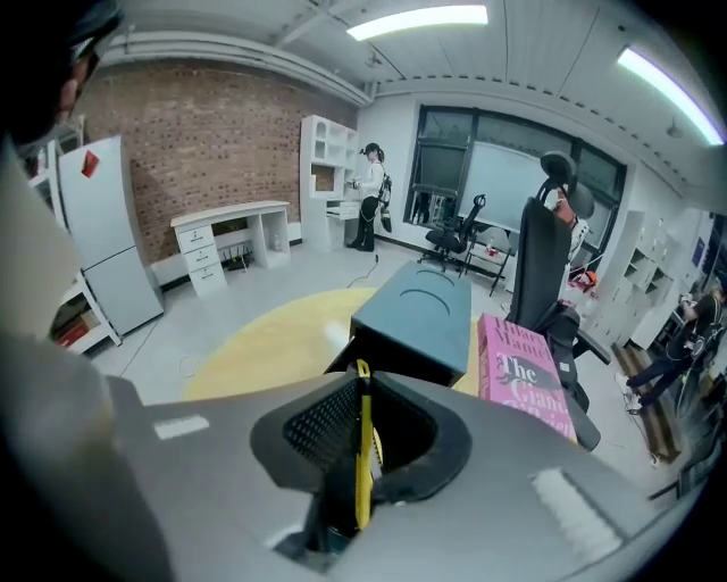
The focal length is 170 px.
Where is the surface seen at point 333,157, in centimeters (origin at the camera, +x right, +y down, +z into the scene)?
(-50.2, -198.8, 220.9)

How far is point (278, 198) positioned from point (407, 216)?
2.17m

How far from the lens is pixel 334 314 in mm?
313

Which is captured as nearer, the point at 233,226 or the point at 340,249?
the point at 233,226

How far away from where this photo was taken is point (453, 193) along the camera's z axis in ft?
7.91

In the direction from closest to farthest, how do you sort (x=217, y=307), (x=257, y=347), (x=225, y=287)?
(x=257, y=347), (x=217, y=307), (x=225, y=287)

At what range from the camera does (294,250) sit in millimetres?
2363

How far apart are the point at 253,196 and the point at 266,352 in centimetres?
237.5

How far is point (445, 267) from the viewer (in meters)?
2.36

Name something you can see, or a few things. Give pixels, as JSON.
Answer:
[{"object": "box", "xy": [520, 373]}, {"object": "yellow utility knife", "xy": [364, 445]}]

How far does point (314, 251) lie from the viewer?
2.38 m

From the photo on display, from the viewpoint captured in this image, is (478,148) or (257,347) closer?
(257,347)

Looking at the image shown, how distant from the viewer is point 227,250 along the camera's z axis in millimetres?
1731

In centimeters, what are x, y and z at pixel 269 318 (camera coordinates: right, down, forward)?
(-16.8, 5.3, 27.3)

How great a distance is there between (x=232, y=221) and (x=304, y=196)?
103.3 centimetres

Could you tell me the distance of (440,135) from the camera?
2.11 metres

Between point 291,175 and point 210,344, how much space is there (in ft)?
7.47

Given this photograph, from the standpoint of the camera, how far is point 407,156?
234.6 centimetres
